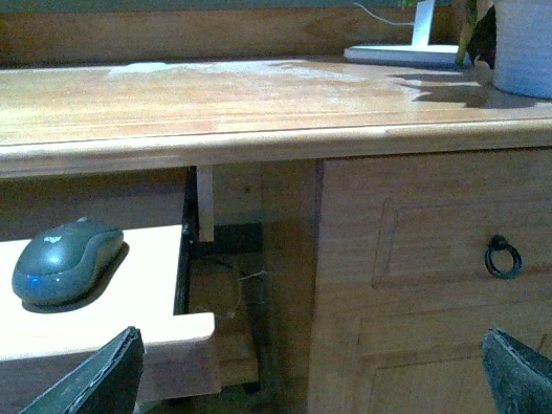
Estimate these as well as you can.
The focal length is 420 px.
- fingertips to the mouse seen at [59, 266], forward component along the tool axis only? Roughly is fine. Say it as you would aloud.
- One hundred fifty millimetres.
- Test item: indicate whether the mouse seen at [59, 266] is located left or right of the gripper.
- Left.
